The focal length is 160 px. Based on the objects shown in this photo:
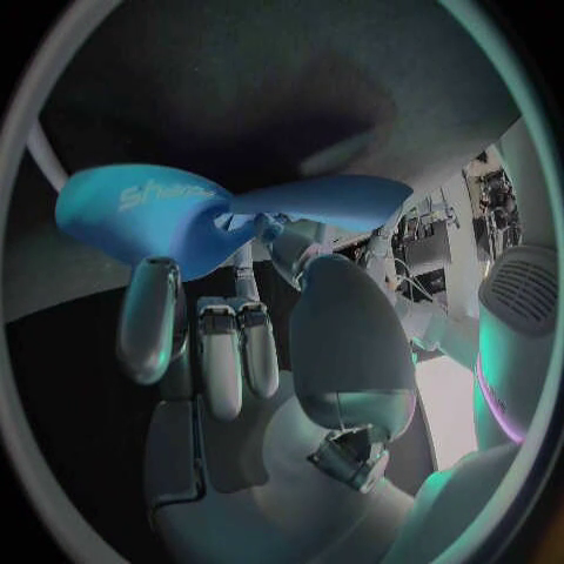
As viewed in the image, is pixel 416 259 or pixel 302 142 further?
pixel 416 259

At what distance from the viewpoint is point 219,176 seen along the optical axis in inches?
3.78

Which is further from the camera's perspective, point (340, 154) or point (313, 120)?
point (340, 154)

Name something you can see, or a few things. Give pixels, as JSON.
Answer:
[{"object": "folded paper", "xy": [176, 217]}, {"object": "thin pale rod", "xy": [46, 152]}]

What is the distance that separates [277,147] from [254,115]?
29 mm

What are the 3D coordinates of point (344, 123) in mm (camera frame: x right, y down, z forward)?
(44, -83, 80)

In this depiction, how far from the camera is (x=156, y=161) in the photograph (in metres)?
0.06

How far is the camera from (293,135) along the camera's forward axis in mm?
84

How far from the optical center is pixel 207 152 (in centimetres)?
7.4

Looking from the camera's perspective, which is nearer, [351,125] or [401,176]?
[351,125]

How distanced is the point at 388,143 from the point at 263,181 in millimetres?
118

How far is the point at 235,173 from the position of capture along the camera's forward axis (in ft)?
0.33

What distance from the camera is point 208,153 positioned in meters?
0.07

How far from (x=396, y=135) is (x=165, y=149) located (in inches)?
6.66

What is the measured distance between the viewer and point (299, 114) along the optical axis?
0.07 meters

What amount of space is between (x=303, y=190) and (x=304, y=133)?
0.03 metres

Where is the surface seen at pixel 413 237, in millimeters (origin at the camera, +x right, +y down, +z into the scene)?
(1260, -322, 1150)

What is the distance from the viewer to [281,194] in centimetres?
8.9
